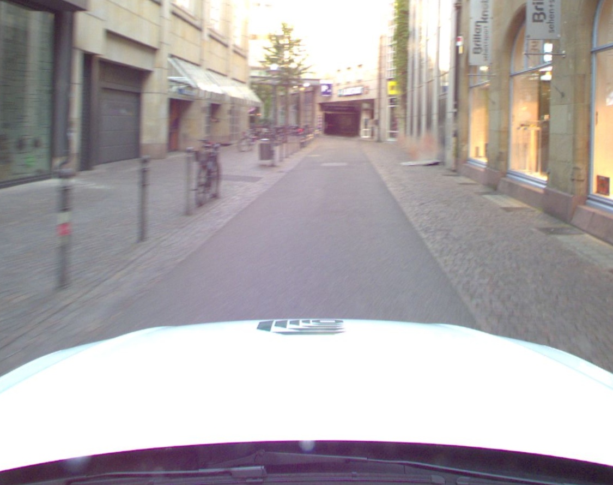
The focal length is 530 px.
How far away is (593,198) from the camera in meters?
7.62

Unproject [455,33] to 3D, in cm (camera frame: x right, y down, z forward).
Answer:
(452, -620, 1518)

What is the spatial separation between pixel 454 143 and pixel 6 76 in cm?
1222

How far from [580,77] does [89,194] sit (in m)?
8.63

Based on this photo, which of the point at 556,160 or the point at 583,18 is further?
the point at 556,160

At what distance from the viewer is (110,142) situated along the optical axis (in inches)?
638

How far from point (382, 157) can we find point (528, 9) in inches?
566

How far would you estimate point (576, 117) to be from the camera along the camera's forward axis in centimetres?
758

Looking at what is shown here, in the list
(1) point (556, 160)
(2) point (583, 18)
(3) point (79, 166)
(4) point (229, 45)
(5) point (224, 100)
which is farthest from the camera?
(4) point (229, 45)

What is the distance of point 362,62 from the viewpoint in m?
40.6

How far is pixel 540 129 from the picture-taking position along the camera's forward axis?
10.5m

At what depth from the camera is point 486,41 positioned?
37.4 ft

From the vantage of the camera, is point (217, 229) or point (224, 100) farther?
point (224, 100)

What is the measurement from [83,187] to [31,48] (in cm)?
346

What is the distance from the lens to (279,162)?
20.0m

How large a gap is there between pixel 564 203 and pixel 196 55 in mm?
17813

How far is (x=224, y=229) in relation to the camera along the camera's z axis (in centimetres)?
765

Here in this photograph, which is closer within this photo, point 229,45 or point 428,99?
point 428,99

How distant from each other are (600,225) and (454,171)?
9049mm

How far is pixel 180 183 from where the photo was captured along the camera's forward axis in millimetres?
12544

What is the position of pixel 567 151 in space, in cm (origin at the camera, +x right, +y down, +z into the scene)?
(390, -135, 796)

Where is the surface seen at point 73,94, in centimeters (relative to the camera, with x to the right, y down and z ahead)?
(-552, -338, 1187)

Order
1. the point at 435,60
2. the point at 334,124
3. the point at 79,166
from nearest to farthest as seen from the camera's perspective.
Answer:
the point at 79,166
the point at 435,60
the point at 334,124
